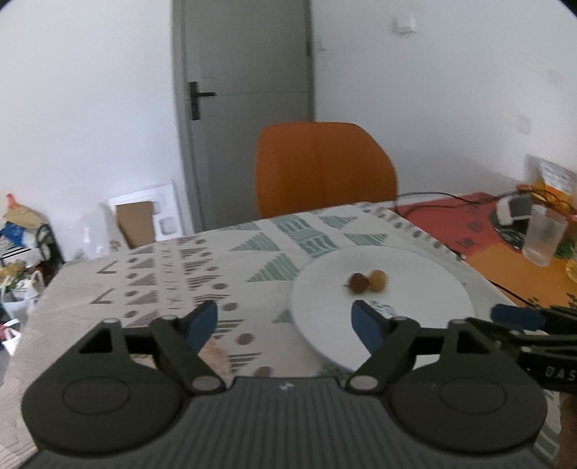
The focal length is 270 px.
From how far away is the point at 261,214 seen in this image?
26.74 inches

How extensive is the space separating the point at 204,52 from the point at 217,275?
1.46 metres

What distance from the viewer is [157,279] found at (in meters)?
0.35

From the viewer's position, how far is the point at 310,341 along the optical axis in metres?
0.22

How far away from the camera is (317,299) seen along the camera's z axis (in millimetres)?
289

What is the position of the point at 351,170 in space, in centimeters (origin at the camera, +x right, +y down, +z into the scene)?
(20.2, -22.3, 80.9)

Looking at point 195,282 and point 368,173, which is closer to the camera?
point 195,282

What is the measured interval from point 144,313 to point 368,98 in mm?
1296

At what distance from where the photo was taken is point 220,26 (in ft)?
3.80

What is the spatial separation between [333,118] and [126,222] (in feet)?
4.56

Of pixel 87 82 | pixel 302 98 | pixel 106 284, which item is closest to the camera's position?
pixel 106 284

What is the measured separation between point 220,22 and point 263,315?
1647mm

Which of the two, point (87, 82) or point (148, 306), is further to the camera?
point (87, 82)

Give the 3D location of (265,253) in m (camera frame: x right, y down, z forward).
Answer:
(-0.032, 0.018, 0.404)

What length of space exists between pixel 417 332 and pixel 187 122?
62.69 inches

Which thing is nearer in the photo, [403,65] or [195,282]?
[195,282]

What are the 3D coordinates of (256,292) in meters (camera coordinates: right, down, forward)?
(-0.038, 0.062, 0.328)

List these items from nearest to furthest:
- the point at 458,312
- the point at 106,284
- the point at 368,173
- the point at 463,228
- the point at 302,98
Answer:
1. the point at 458,312
2. the point at 106,284
3. the point at 463,228
4. the point at 368,173
5. the point at 302,98

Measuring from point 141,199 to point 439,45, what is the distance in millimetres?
1691

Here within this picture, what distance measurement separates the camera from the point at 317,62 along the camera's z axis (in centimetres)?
142.7

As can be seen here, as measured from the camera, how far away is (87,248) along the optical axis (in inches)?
48.75

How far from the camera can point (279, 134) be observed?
0.72 m

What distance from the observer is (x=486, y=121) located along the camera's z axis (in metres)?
0.62
